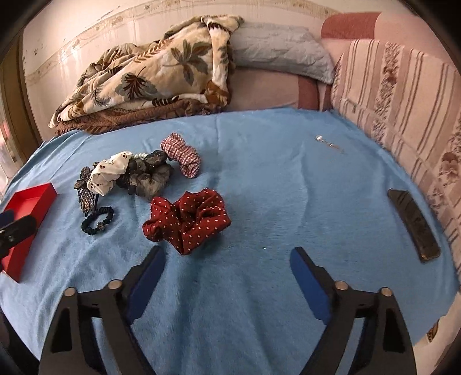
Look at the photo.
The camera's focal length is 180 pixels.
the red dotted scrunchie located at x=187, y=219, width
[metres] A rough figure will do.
Roughly 0.09 metres

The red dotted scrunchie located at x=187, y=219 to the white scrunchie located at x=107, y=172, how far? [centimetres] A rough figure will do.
Roughly 13 centimetres

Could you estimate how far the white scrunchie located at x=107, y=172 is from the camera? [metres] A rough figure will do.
Roughly 0.20 metres

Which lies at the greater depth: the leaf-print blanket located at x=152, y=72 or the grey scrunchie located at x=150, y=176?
The leaf-print blanket

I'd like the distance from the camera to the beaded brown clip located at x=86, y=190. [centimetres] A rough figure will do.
Roughly 22 centimetres

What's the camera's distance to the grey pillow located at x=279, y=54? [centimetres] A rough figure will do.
Roughly 40 centimetres

